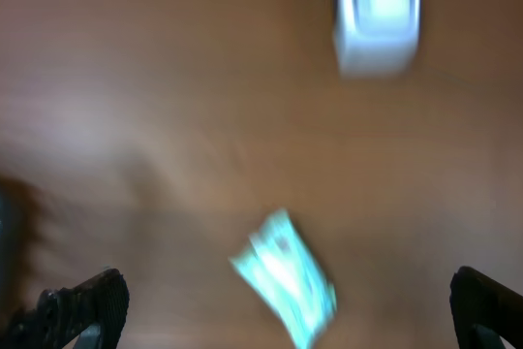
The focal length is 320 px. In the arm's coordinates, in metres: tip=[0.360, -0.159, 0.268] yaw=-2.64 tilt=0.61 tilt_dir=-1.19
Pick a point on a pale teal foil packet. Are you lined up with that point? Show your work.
Pale teal foil packet: pixel (275, 265)
Spot straight below the gripper: (270, 238)
Error right in the picture ≈ 0.007 m
Error up in the picture ≈ -0.028 m
Picture right, in the arm's axes = (cos(yaw), sin(yaw)) = (cos(-2.64), sin(-2.64)) = (-0.877, -0.481)
Picture up, in the arm's axes = (-sin(yaw), cos(yaw)) = (0.481, -0.877)
Move = error right × picture right + error up × picture up = 0.007 × (-0.877, -0.481) + (-0.028) × (0.481, -0.877) = (-0.020, 0.021) m
Target = tip + move = (0.360, -0.159) + (-0.020, 0.021) = (0.340, -0.138) m
Distance to move = √((-0.020)² + 0.021²) = 0.029 m
Lined up (within 0.02 m)? 0.029 ≥ 0.02, so no
